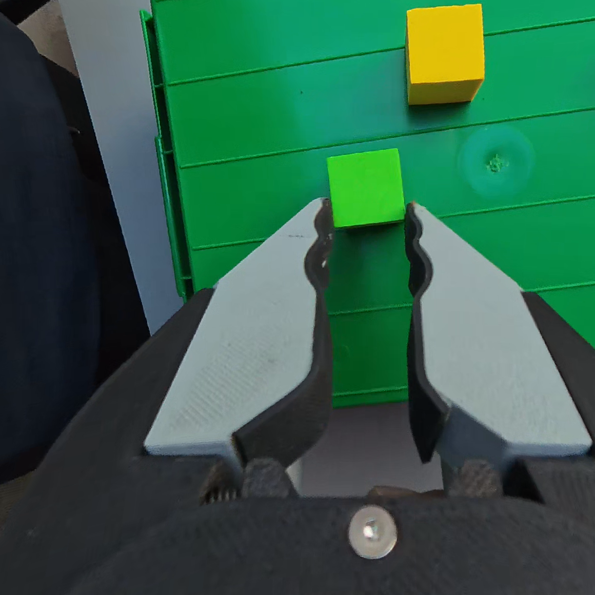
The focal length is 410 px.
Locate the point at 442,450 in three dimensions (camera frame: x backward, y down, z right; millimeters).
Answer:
(-74, 27, 27)

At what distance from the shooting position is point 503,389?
6.9 centimetres

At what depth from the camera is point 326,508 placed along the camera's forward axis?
0.056m

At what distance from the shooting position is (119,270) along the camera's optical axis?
0.326 meters

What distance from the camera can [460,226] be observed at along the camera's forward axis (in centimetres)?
15.5

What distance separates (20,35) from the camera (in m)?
0.283

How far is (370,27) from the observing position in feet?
0.495

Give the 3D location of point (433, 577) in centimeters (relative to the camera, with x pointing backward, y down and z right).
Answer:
(-4.8, 3.1, 1.6)

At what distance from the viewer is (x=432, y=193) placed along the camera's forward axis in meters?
0.156

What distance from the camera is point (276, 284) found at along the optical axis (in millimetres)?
98

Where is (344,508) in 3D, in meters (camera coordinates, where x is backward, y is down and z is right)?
(-0.055, 0.026, 0.007)

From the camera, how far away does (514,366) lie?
0.237ft
